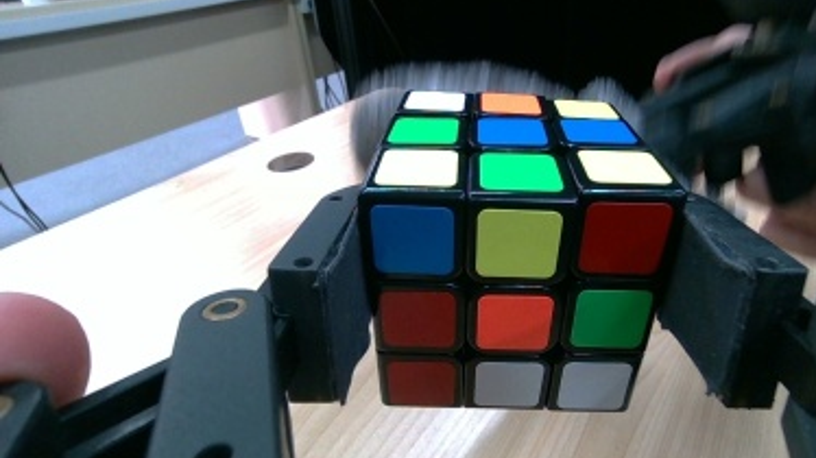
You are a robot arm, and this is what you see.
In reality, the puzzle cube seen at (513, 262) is 2.4 inches wide.
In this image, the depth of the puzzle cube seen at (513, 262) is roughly 3.6 inches.
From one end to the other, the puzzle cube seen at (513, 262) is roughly 3.5 inches.
